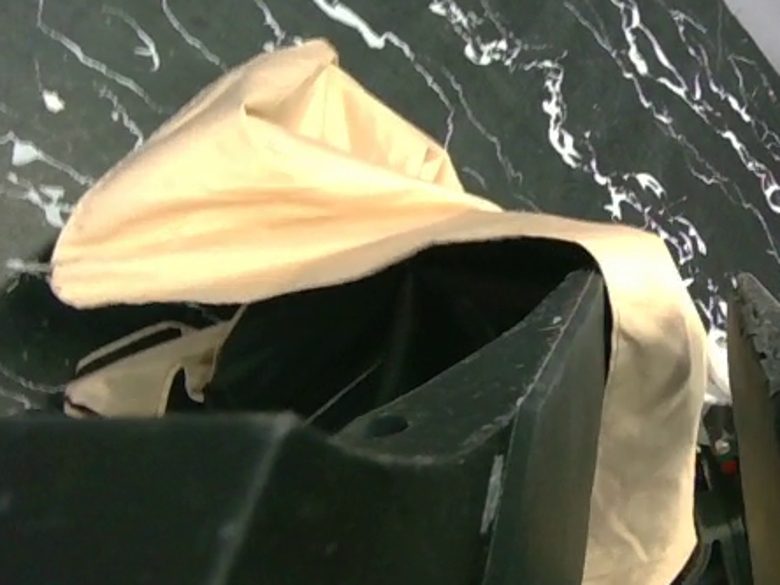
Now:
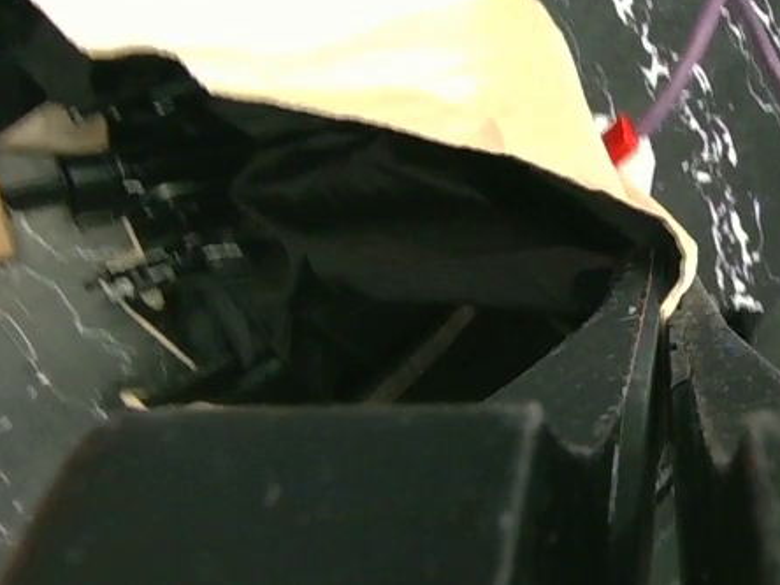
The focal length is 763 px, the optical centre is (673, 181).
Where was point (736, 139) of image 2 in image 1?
[698, 227]
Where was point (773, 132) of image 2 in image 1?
[722, 200]
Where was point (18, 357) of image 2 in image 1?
out of view
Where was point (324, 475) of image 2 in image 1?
on the gripper
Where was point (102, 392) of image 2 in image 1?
out of view
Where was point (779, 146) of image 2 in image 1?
[731, 213]
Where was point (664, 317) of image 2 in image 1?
on the gripper
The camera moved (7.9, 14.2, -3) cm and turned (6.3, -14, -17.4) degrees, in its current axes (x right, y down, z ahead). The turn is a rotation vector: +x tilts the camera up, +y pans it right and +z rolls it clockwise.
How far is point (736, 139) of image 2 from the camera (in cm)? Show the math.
In image 1: (698, 227)
Lens distortion: small
Corrected for the turn = (698, 227) rotated by (-6.3, 14, 17.4) degrees = (860, 349)
Parallax in y = 349 − 139 = 210 px
Pixels from centre = 349 − 181 = 168 px
Depth = (focal length × move down − pixels from centre × move ahead) / parallax = (763 × 14.2 − 168 × (-3)) / 210 = (10834.6 − (-504)) / 210 = 11338.6 / 210 = 54.0 cm
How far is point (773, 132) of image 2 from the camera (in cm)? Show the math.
In image 1: (722, 200)
Lens distortion: small
Corrected for the turn = (722, 200) rotated by (-6.3, 14, 17.4) degrees = (893, 330)
Parallax in y = 330 − 132 = 198 px
Pixels from centre = 330 − 181 = 149 px
Depth = (focal length × move down − pixels from centre × move ahead) / parallax = (763 × 14.2 − 149 × (-3)) / 198 = (10834.6 − (-447)) / 198 = 11281.6 / 198 = 57.0 cm
